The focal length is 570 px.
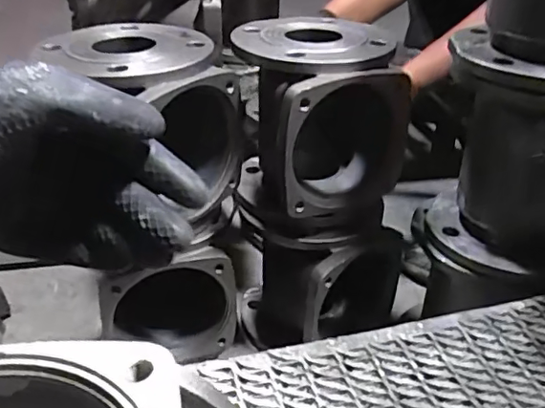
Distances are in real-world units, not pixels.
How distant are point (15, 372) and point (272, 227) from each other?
42.6 cm

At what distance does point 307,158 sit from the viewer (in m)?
0.673

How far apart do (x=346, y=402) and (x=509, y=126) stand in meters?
0.280

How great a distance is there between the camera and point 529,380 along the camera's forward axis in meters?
0.462

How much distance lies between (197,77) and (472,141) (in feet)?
0.931

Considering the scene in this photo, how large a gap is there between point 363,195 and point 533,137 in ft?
0.646

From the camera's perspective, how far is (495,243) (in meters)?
0.584

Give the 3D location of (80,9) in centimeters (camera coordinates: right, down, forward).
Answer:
(-40.0, -40.7, 117.8)

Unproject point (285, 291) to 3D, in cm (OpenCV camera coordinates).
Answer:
(1.8, 12.2, 79.2)

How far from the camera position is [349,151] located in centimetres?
65.7

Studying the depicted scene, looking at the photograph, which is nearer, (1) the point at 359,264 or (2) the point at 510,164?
(2) the point at 510,164

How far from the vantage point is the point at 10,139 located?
25.4 cm

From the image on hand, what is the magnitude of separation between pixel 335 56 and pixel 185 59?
0.146 metres

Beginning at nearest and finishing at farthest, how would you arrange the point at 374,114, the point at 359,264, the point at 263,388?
1. the point at 263,388
2. the point at 374,114
3. the point at 359,264

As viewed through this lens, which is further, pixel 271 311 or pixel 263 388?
pixel 271 311

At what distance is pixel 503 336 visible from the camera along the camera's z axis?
500 mm

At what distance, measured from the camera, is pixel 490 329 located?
506mm

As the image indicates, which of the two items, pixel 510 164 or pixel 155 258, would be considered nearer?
pixel 155 258

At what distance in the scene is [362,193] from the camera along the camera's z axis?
0.637 meters

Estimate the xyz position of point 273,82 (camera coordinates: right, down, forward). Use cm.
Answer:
(0.1, -12.3, 57.1)

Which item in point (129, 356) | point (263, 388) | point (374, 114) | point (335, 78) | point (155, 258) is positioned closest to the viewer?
point (129, 356)

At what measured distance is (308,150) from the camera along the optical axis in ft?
2.162

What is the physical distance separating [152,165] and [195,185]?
2.6 cm
